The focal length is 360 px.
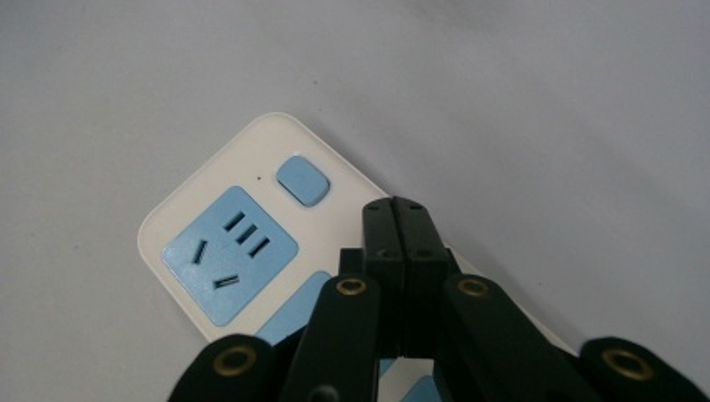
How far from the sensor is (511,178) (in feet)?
0.47

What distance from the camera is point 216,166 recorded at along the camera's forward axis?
0.411ft

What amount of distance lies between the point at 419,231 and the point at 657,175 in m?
0.11

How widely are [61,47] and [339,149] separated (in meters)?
0.17

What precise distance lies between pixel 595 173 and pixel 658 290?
4.6 centimetres

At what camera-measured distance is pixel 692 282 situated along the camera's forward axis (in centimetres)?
12.3

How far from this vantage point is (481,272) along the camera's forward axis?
0.437ft

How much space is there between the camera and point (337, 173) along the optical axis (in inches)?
4.67

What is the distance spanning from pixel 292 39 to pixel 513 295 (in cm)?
15.1

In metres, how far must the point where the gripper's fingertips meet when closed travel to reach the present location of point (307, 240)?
0.02

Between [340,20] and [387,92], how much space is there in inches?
1.93

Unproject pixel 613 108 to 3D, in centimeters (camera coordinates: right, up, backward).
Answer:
(10.6, 3.8, -14.7)

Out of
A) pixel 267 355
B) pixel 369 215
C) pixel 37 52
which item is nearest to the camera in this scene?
pixel 267 355

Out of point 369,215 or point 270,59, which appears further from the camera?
point 270,59

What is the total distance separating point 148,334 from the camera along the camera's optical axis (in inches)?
5.41

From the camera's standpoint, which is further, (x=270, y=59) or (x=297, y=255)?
(x=270, y=59)

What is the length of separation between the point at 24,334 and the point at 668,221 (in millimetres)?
249

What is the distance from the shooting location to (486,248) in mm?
135

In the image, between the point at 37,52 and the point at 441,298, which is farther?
the point at 37,52

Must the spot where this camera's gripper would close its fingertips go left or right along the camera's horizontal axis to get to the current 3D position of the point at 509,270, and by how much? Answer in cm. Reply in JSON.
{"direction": "right", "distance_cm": 4.8}

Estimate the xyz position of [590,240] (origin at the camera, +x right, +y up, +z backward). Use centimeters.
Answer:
(8.6, -1.4, -13.1)

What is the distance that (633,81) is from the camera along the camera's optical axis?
0.15 m

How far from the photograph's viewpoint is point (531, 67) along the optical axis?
0.16 meters

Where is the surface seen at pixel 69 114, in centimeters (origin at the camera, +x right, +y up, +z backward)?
(-14.0, 4.3, -17.8)

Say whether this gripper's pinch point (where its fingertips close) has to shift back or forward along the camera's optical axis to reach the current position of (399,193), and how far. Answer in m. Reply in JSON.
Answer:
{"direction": "forward", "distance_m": 0.033}

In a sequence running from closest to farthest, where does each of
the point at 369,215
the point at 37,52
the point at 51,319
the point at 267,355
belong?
the point at 267,355 < the point at 369,215 < the point at 51,319 < the point at 37,52

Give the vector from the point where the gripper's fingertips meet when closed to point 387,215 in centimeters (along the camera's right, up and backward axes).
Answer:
(0.0, 0.5, 1.9)
